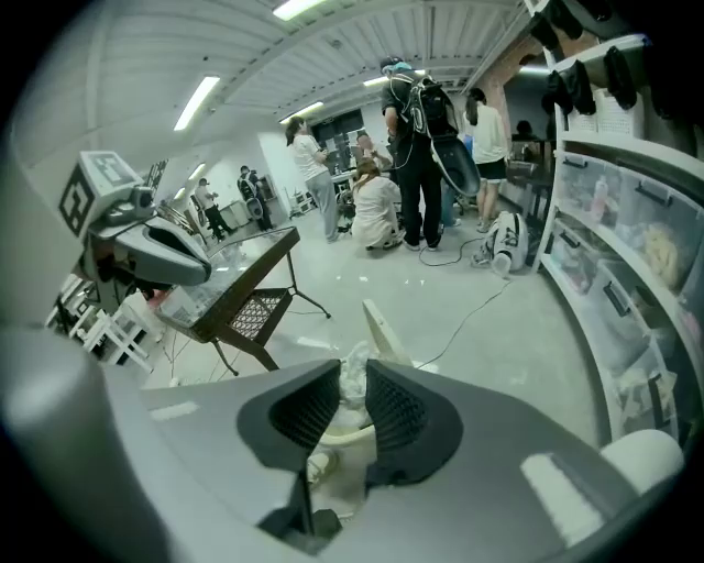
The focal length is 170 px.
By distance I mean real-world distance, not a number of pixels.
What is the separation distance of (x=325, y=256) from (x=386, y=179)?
1.043 meters

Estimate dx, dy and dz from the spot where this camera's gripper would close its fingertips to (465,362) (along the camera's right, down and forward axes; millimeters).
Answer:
(543, 356, 550)

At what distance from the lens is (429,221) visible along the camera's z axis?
1.374 metres

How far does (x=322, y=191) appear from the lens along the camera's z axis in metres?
1.794

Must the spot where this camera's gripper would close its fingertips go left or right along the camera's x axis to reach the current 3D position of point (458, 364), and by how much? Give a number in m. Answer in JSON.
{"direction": "right", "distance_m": 0.504}

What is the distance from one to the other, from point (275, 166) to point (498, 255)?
4.626 m

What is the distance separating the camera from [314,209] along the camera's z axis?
172.08 inches

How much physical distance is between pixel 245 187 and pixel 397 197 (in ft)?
12.423

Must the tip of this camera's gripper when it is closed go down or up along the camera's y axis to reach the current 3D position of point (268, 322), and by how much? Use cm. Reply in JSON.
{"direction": "down", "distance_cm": 15.9}

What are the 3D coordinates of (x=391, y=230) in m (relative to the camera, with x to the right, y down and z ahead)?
(0.348, -0.448, 1.514)

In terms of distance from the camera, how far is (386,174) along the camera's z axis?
2.142 m

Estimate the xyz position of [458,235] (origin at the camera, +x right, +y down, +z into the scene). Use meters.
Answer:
(1.109, -0.446, 1.574)

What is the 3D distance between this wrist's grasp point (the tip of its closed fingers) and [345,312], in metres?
1.029

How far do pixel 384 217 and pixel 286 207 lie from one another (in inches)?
131.54

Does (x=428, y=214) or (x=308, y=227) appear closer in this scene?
(x=428, y=214)

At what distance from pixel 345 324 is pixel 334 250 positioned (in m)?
1.122

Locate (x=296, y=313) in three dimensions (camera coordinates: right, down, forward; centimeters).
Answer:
(-44.6, 28.1, 121.8)

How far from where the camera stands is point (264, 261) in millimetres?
561

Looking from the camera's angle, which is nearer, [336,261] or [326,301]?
[326,301]

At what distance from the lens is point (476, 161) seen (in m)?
1.242

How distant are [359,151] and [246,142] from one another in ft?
9.077

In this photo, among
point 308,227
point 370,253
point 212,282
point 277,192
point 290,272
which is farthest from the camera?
point 277,192

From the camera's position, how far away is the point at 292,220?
13.132 feet

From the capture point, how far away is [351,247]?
74.38 inches

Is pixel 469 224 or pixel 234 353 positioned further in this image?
pixel 469 224

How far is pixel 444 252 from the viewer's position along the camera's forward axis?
4.584ft

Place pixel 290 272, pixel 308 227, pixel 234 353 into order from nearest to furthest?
pixel 290 272
pixel 234 353
pixel 308 227
